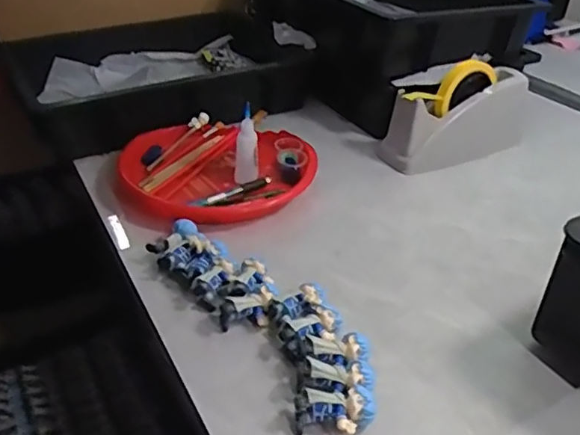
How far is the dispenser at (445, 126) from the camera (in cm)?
80.5
